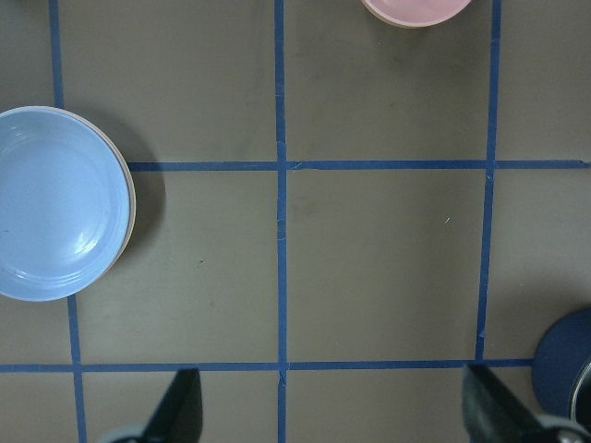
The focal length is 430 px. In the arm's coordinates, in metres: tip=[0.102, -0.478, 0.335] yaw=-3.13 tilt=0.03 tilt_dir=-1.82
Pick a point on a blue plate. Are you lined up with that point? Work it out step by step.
Blue plate: pixel (66, 185)
Where the gripper would land: (307, 252)
Gap right in the picture ≈ -0.270 m
Gap up in the picture ≈ 0.082 m
Picture right, in the arm's axes = (cos(yaw), sin(yaw)) = (cos(-3.13), sin(-3.13)) = (-1.000, -0.012)
Picture up, in the arm's axes = (-sin(yaw), cos(yaw)) = (0.012, -1.000)
Move = gap right · picture right + gap up · picture up = -0.270 · (-1.000, -0.012) + 0.082 · (0.012, -1.000) = (0.271, -0.079) m
Goal = tip + move = (0.102, -0.478) + (0.271, -0.079) = (0.373, -0.557) m
Length of the move = √(0.271² + (-0.079)²) = 0.282 m
Lined up (within 0.02 m)? 0.282 ≥ 0.02, so no
